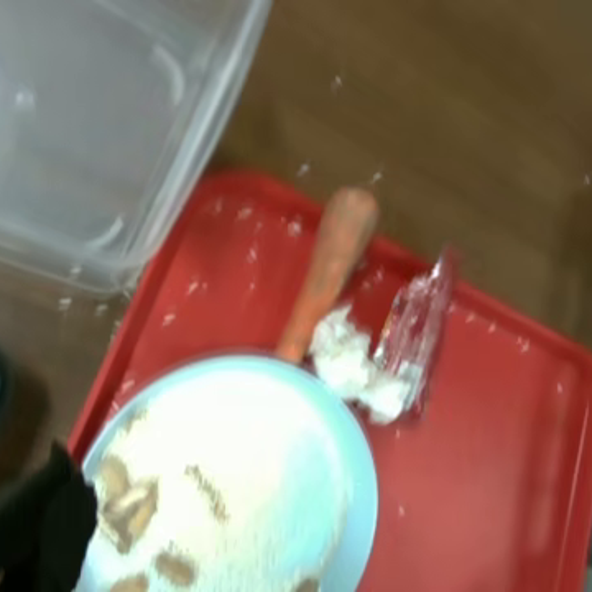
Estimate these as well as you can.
gripper to the red tray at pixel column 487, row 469: go left or go right?
right

The red tray: how far in front of the fingers, along the direction the hand points? (in inches)
9.7 in

